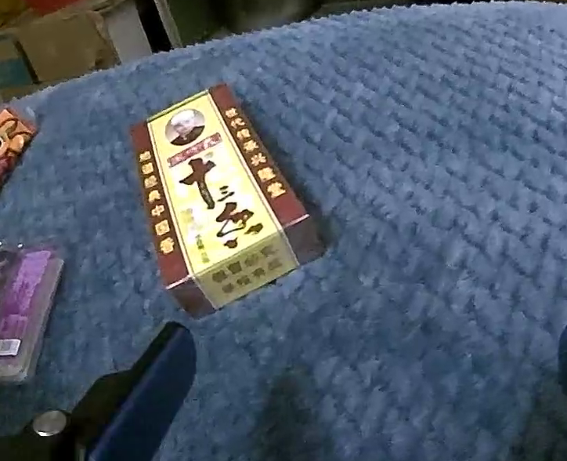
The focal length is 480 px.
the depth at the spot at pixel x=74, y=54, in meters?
Relative to the camera, the spot at pixel x=74, y=54 sits at a depth of 0.615 meters.
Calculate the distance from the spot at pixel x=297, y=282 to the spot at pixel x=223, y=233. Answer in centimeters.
distance from the spot at pixel x=297, y=282 to the spot at pixel x=223, y=233 is roughly 3.3 centimeters
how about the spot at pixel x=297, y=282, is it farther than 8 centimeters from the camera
Yes.
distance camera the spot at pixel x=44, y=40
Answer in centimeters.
Along the camera's viewing axis, the spot at pixel x=44, y=40 is 61.8 centimeters out.
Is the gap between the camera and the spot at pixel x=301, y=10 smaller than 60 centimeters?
No.
